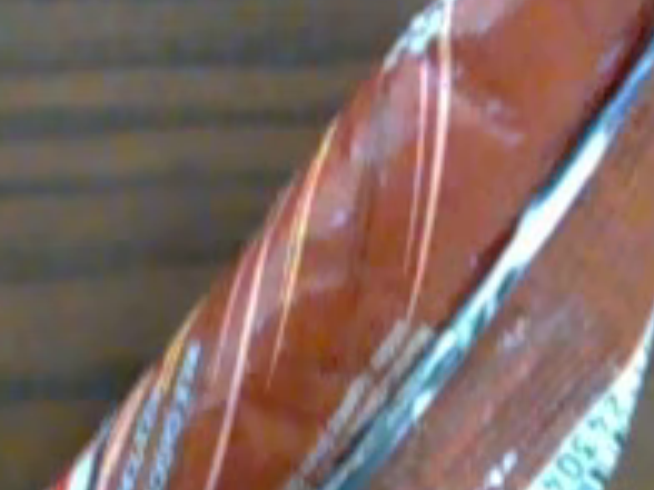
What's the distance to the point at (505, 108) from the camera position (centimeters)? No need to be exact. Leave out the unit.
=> 9
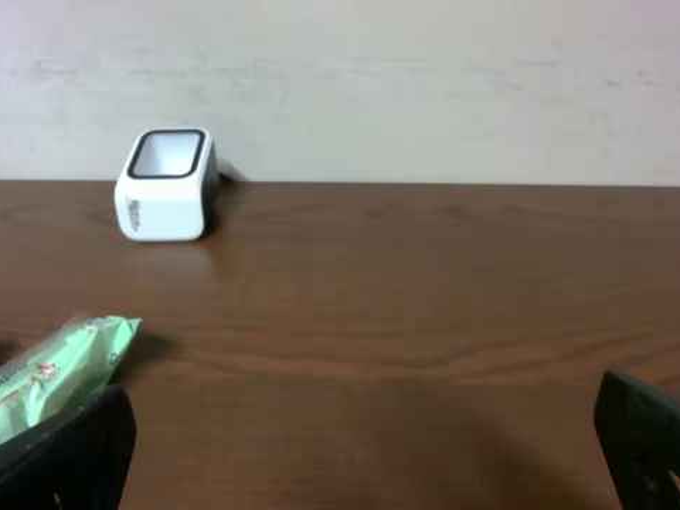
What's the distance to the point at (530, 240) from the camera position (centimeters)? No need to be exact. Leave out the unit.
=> 48
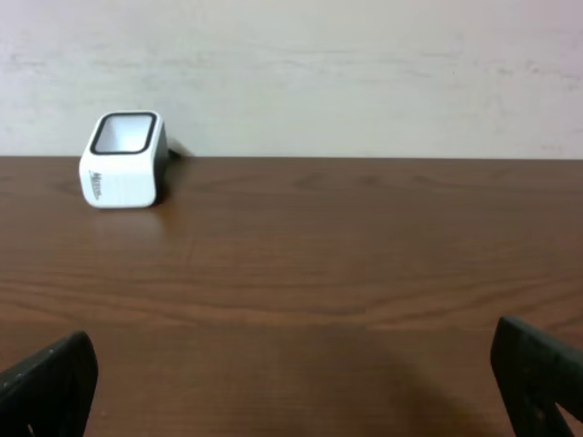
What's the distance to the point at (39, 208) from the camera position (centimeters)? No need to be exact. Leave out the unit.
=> 48
